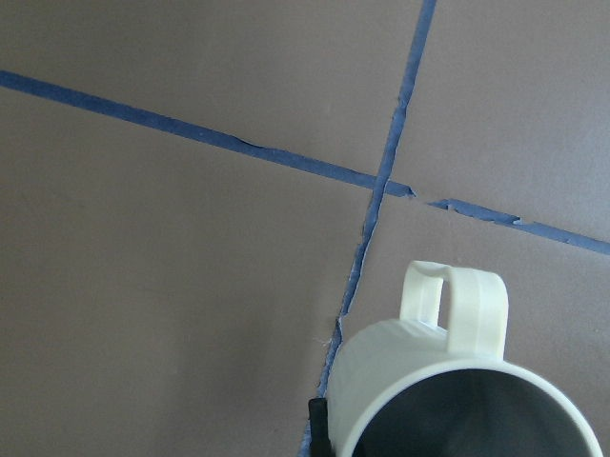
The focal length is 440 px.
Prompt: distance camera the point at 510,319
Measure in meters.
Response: 0.371 meters

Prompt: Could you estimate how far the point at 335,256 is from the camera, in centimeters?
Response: 33.3 centimeters

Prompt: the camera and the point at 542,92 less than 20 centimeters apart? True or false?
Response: false

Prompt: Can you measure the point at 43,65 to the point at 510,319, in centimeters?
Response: 39.2 centimeters

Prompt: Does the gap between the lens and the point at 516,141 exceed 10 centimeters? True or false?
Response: true

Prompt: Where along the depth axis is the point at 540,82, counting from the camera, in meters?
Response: 0.346 meters

